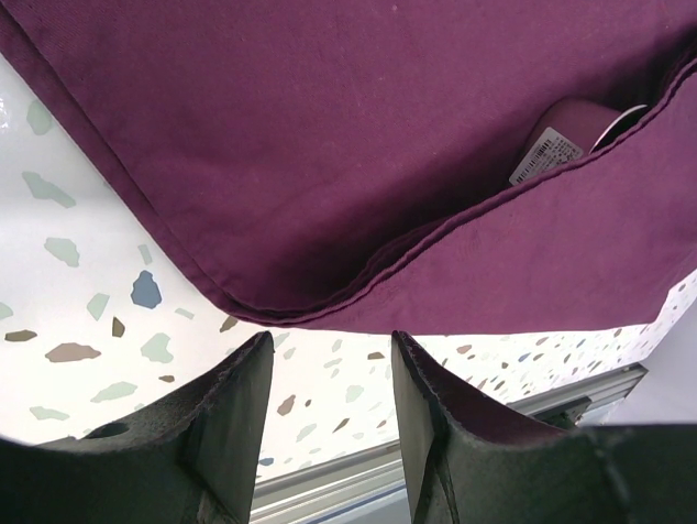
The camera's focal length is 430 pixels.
(1) Out of the point at (140, 299) and the point at (85, 77), which is closer in?
(1) the point at (140, 299)
(2) the point at (85, 77)
Solution: 2
(2) Could you work out the distance between the point at (140, 299) and the point at (365, 71)?
(1) 10 cm
(2) 7 cm
(3) 20 cm
(4) 14 cm
Solution: 4
(3) the depth at the point at (624, 417)?
(1) 125 cm
(2) 190 cm
(3) 82 cm
Solution: 3
(4) Please determine how far apart the point at (379, 263) and the point at (85, 77) are.
(1) 31 cm
(2) 14 cm
Solution: 2
(5) Between the point at (624, 417) and the point at (173, 202), what's the distance?
(1) 65 cm
(2) 138 cm
(3) 95 cm
(4) 45 cm
Solution: 3
(6) Estimate the camera's range to the point at (67, 186).
(1) 26 cm
(2) 16 cm
Solution: 2
(7) If I'm looking through this camera, how far away is the point at (365, 71)?
(1) 19 cm
(2) 33 cm
Solution: 1
